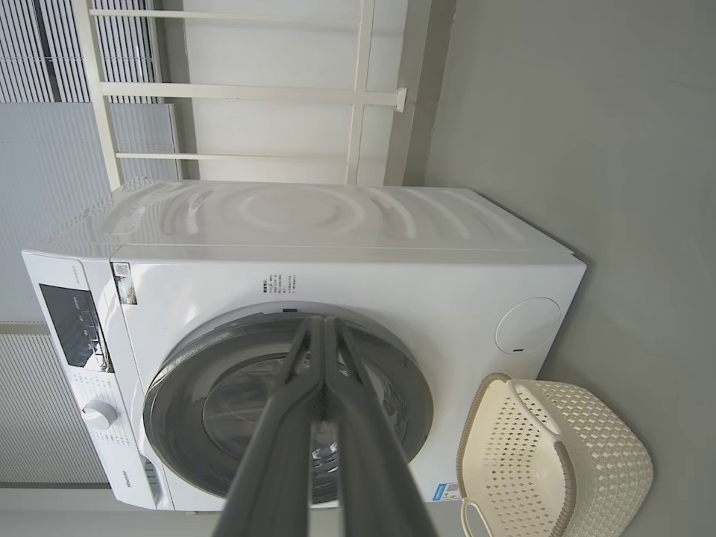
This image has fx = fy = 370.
Is the surface at x=462, y=339 less than 10 in out from the lens? no
Depth of the white rack located at x=254, y=89 from the viewer (inches)? 41.4 in
Which lies at a shorter distance from the camera: the surface at x=402, y=239 or the surface at x=18, y=278? the surface at x=402, y=239
Checking: how far is the surface at x=70, y=168 from my camera right now (inches)? 45.8 in
Camera distance of the surface at x=172, y=385 (inches)? 19.1 in
Depth estimate for the surface at x=152, y=171, please. In inches, please. 45.9 in
